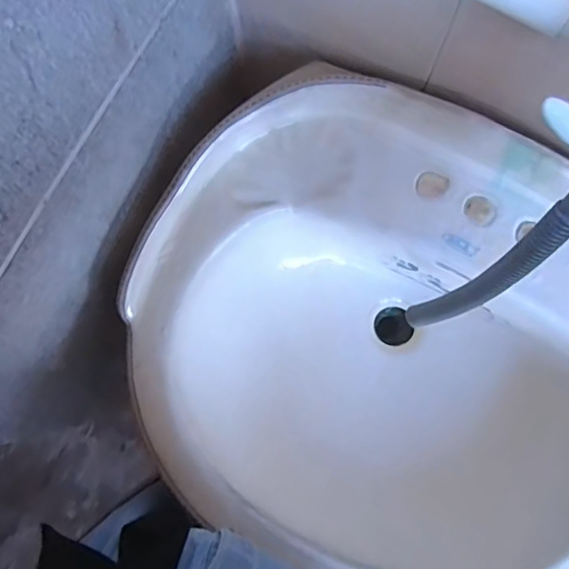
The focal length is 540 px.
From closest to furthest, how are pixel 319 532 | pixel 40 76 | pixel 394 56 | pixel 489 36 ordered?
pixel 40 76 < pixel 489 36 < pixel 394 56 < pixel 319 532

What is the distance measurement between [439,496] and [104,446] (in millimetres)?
896

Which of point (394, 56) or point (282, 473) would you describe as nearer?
point (394, 56)

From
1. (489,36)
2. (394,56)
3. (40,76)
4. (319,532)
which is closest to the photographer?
(40,76)

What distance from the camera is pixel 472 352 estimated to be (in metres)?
0.612

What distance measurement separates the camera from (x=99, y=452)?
126.3 cm

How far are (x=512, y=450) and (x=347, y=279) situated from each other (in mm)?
255

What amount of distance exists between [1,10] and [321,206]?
313 mm

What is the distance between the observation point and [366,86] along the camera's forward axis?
498 millimetres

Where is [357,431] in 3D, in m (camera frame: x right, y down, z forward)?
(0.089, 0.177, 0.656)

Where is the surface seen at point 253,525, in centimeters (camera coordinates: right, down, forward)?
(-2.8, 22.4, 51.1)

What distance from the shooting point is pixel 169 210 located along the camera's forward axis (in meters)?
0.522

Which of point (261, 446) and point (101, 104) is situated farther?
point (261, 446)

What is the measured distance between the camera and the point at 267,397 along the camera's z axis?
2.161 ft

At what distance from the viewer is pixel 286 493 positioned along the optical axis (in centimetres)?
65.8

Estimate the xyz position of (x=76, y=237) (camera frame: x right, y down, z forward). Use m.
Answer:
(-0.183, -0.042, 0.485)

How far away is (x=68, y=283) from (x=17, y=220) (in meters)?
0.123

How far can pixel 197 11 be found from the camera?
0.482m

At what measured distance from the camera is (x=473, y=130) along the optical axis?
1.572ft

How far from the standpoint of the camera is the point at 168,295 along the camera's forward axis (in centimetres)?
52.5

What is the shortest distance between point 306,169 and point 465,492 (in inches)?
15.03

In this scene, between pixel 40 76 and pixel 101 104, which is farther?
pixel 101 104

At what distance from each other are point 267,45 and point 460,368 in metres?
0.414
